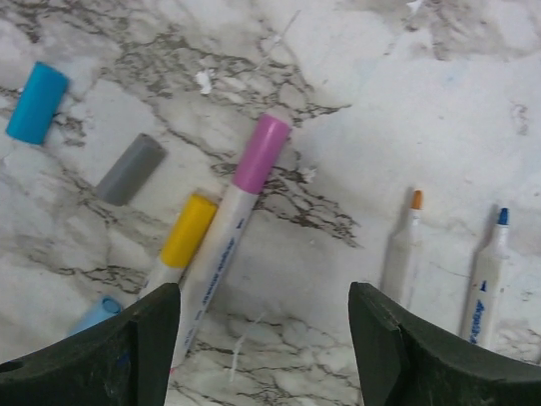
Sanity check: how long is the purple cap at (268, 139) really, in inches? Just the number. 1.2
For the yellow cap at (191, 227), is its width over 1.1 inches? No.
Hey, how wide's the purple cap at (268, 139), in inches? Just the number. 0.5
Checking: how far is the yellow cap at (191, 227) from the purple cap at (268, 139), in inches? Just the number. 1.9
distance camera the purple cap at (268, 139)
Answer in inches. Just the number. 5.9
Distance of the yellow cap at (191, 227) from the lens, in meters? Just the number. 0.161
